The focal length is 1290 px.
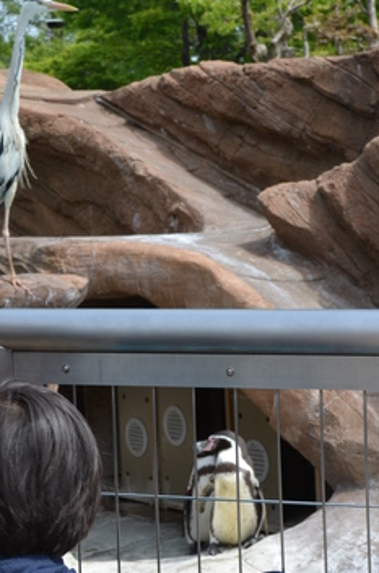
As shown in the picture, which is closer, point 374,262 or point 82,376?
point 82,376

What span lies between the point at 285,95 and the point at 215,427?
263 centimetres

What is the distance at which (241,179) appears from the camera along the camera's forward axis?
34.1 ft

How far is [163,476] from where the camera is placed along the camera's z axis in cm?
919

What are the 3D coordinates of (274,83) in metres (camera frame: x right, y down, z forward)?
(0.65, -1.55, 9.96)

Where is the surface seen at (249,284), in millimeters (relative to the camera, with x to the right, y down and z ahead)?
(352, -14, 7587)

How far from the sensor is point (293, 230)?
806 cm

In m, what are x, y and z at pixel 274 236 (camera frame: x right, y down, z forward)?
(0.55, -0.32, 8.39)

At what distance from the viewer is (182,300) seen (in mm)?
7664

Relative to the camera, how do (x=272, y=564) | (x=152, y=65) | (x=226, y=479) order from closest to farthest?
(x=272, y=564), (x=226, y=479), (x=152, y=65)

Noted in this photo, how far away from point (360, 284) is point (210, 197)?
2.13 m

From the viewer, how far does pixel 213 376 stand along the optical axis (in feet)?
6.37

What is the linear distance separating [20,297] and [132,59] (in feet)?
48.1

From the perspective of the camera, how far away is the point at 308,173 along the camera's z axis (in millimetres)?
10225

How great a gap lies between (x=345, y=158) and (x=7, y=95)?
3660 mm

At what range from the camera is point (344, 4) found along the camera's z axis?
763 inches

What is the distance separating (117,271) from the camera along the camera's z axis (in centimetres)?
784

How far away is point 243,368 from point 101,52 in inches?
750

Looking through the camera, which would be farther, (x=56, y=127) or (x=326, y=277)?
(x=56, y=127)

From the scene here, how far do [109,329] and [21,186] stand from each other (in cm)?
959

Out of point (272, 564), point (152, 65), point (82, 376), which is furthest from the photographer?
point (152, 65)

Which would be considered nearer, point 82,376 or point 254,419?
point 82,376

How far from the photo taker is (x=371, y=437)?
6.94 metres
